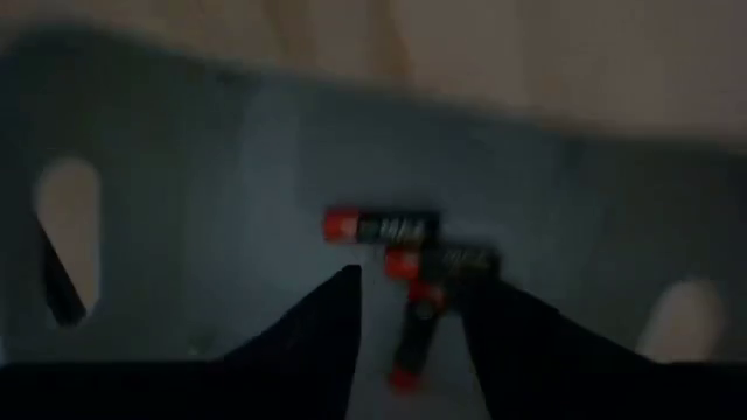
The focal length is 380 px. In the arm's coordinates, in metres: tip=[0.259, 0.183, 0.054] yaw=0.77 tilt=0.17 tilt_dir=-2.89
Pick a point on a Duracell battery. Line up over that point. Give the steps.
Duracell battery: pixel (354, 226)
Spot straight below the gripper: (420, 218)
Offset right in the picture ≈ -0.029 m
Offset up in the picture ≈ -0.004 m
Picture right, in the arm's axes = (cos(yaw), sin(yaw)) = (cos(0.77), sin(0.77)) = (0.718, 0.696)
Picture up, in the arm's axes = (-sin(yaw), cos(yaw)) = (-0.696, 0.718)
Move = offset right × picture right + offset up × picture up = -0.029 × (0.718, 0.696) + (-0.004) × (-0.696, 0.718) = (-0.018, -0.023) m
Target = tip + move = (0.259, 0.183) + (-0.018, -0.023) = (0.241, 0.160) m
Distance to move = √((-0.018)² + (-0.023)²) = 0.029 m
Lined up before moving (within 0.02 m)? 0.029 ≥ 0.02, so no
